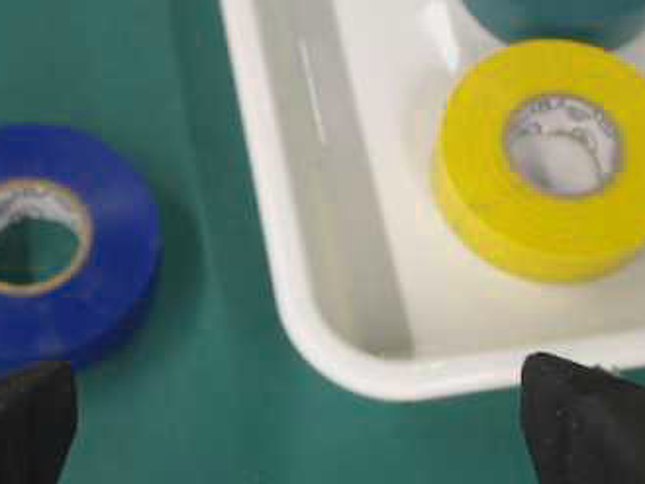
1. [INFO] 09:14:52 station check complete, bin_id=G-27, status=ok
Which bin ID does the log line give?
G-27
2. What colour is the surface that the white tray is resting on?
Dark green
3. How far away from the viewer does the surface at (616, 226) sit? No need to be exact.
Roughly 37 centimetres
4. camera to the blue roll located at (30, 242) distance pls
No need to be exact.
Roughly 38 centimetres
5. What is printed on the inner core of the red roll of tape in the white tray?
The roll with the printed core in the tray is yellow, not red.
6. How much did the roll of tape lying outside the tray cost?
Can't tell from the photo
